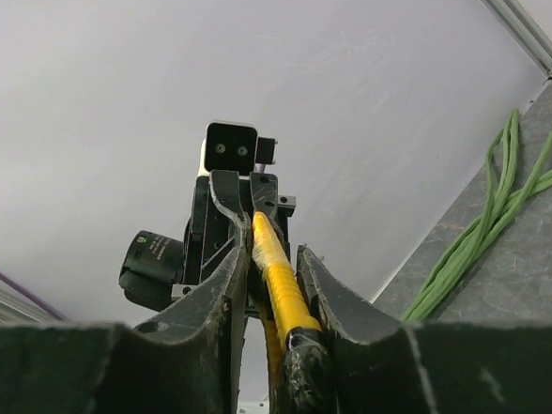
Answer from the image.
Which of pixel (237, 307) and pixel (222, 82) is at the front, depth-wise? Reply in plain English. Pixel (237, 307) is closer to the camera.
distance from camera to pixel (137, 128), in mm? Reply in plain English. That's 662 millimeters.
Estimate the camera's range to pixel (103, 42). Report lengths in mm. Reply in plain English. 620 millimeters.
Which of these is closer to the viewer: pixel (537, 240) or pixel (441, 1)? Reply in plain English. pixel (537, 240)
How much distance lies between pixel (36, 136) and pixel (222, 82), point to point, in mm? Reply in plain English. My estimate is 340 millimeters.
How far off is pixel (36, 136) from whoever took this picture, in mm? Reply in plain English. Looks like 640 millimeters.
